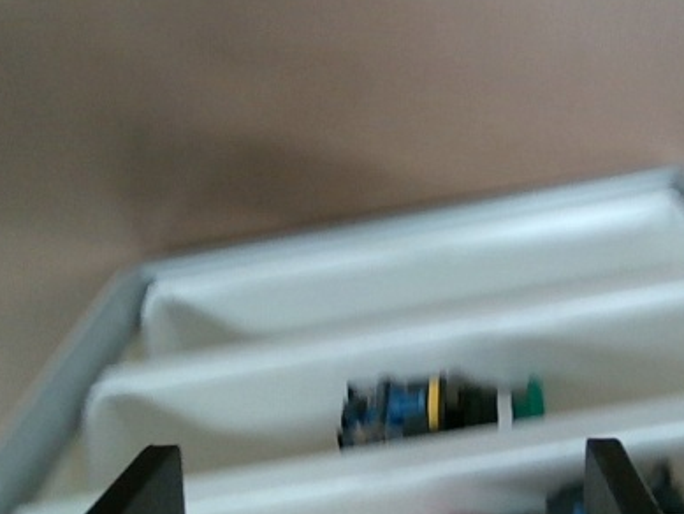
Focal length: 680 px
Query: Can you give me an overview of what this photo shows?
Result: A pale container with long compartments and a grey rim sits on or against a plain brown surface. One compartment holds a small part with blue, yellow, black, white and green sections, and more dark parts are partly visible at the lower right. Two dark gripper tips show at the bottom edge, and the picture is rather blurry.
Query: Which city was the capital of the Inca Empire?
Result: Cusco
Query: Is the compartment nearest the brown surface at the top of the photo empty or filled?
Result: It looks empty in the part that can be seen.
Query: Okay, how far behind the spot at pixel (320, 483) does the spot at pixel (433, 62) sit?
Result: That's about 8.3 centimeters.
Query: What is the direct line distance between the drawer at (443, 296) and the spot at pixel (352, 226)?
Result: Roughly 5.6 centimeters.
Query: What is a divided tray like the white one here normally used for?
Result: Sorting and storing small items
